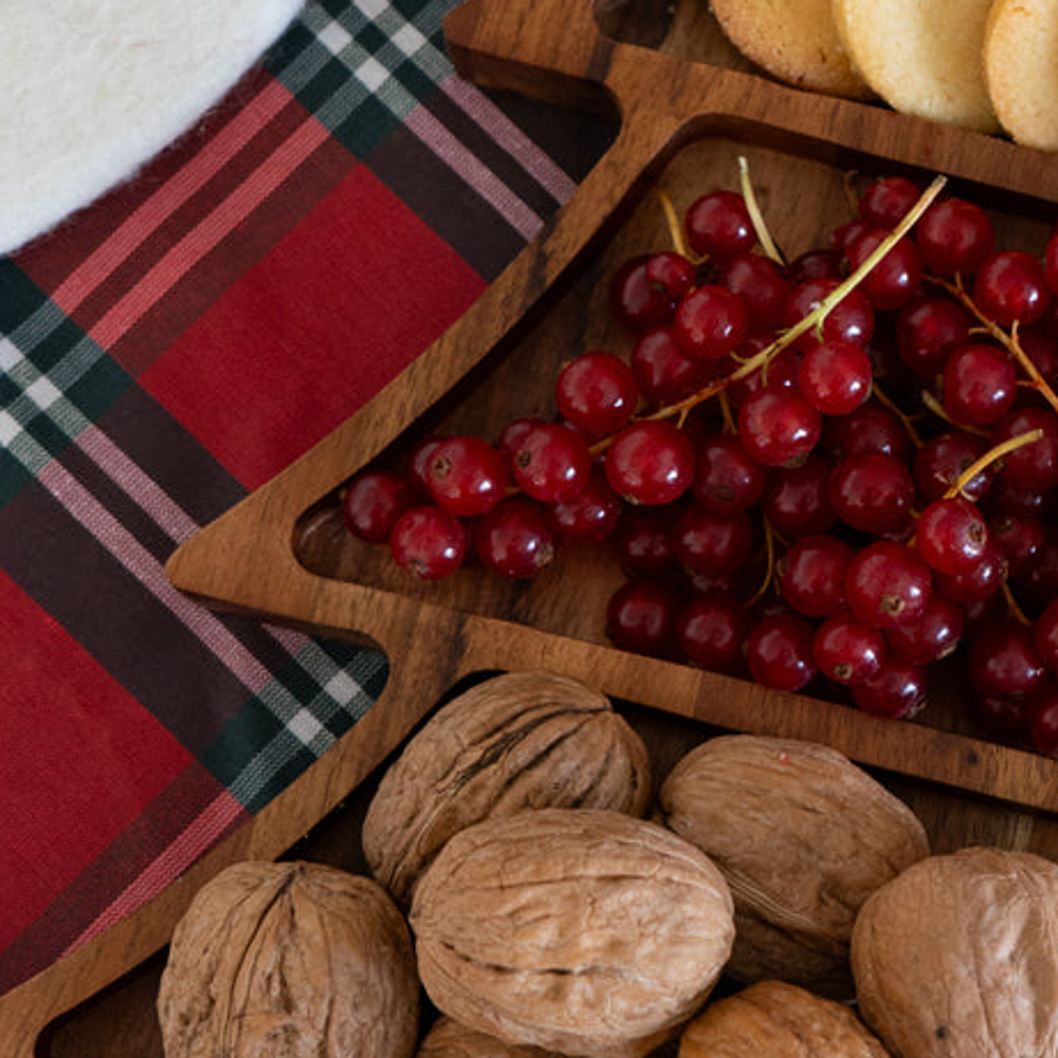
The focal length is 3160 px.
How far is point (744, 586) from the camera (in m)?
0.449
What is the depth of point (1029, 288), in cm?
43.3
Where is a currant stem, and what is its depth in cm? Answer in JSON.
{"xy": [806, 315], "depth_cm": 42.9}
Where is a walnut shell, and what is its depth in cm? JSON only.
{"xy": [572, 932], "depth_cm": 38.7}
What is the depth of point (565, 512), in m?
0.434
